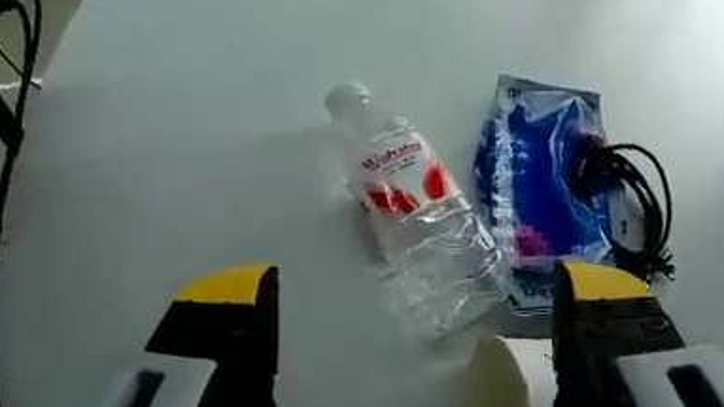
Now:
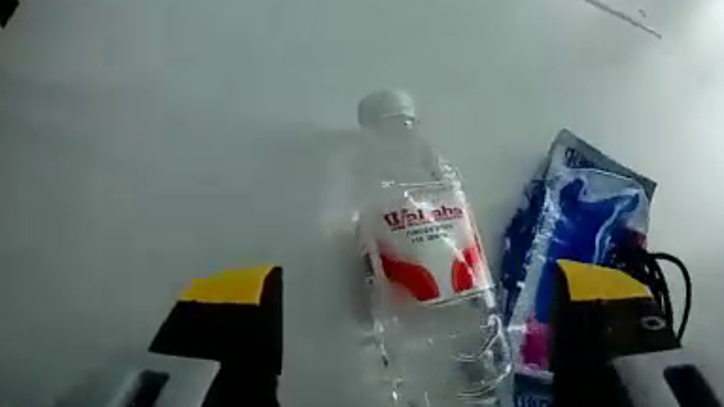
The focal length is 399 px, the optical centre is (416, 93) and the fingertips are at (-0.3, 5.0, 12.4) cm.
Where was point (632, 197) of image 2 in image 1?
[569, 105]
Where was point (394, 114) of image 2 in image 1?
[351, 97]
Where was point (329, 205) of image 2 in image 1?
[325, 183]
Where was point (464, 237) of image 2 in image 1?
[427, 161]
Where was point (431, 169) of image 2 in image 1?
[389, 125]
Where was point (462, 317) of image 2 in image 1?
[446, 223]
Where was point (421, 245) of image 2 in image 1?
[395, 174]
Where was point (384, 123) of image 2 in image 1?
[346, 107]
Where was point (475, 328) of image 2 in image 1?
[459, 226]
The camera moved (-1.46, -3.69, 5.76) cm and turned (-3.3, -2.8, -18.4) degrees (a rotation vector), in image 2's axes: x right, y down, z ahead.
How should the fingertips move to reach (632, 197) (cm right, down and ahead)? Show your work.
In image 1: (569, 105)
Lens distortion: too large to triangulate
Depth ≈ 22.8 cm
Right of the camera ≈ 14.2 cm
Down from the camera ≈ 6.8 cm
Offset = (right, down, depth) - fingertips = (14.2, 6.8, 22.8) - (-0.3, 5.0, 12.4) = (14.5, 1.8, 10.4) cm
Between the fingers? no
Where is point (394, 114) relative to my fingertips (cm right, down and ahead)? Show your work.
In image 1: (351, 97)
Lens distortion: small
Without the rotation = (351, 97) rotated by (3.3, 2.8, 18.4) degrees = (376, 57)
Shift in y = 57 - 114 = -57 px
Pixels from centre = 57 - 93 = -36 px
Depth = (focal length * move down - pixels from centre * move ahead) / shift = (399 * (-3.69) - (-36) * 5.76) / (-57) = (-1472.31 - (-207.36)) / (-57) = -1264.95 / (-57) = 22.2 cm
Right of the camera = (x - centre x) * depth / focal length = (394 - 416) * 22.2 / 399 = -1.2 cm
Down from the camera = (y - centre y) * depth / focal length = (114 - 93) * 22.2 / 399 = 1.2 cm
Offset = (right, down, depth) - fingertips = (-1.2, 1.2, 22.2) - (-0.3, 5.0, 12.4) = (-0.9, -3.8, 9.8) cm
Between the fingers? no
